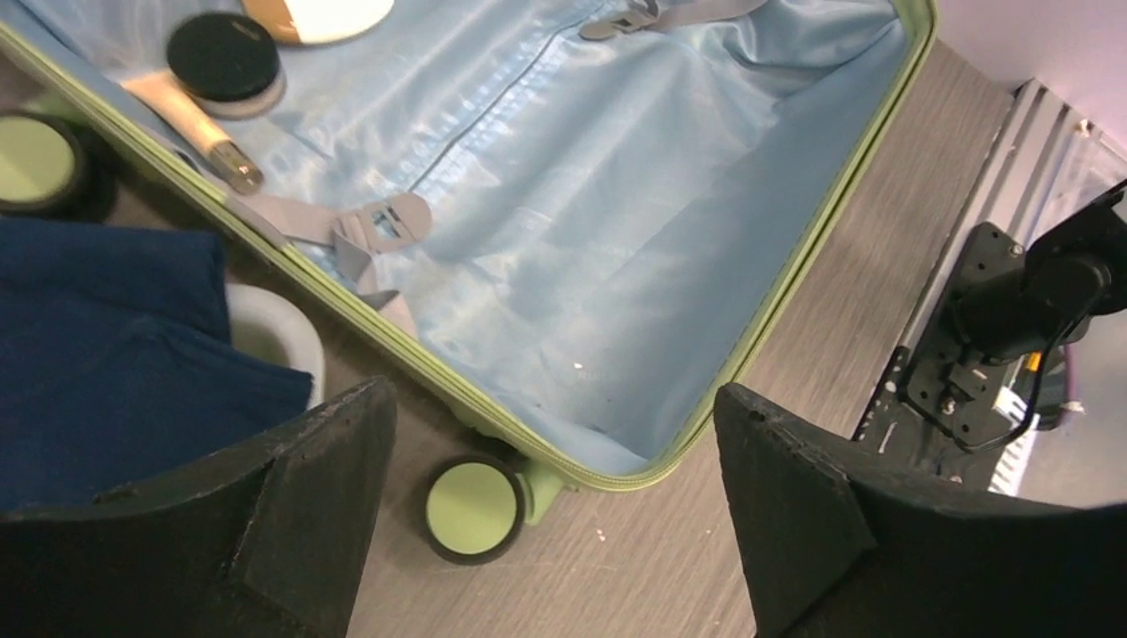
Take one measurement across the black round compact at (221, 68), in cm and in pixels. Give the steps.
Actual size ≈ 6.2 cm
Endpoints: (186, 92), (270, 36)
Apparent size = sqrt((270 - 186)^2 + (92 - 36)^2) = 101 px
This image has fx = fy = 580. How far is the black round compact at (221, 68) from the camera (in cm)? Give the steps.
Depth = focal length * actual size / apparent size = 580 * 6.2 / 101 = 35.6 cm
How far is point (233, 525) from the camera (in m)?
0.07
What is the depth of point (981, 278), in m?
0.47
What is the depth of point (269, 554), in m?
0.08
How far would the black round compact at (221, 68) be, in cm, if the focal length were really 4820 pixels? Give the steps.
Depth = focal length * actual size / apparent size = 4820 * 6.2 / 101 = 295.9 cm
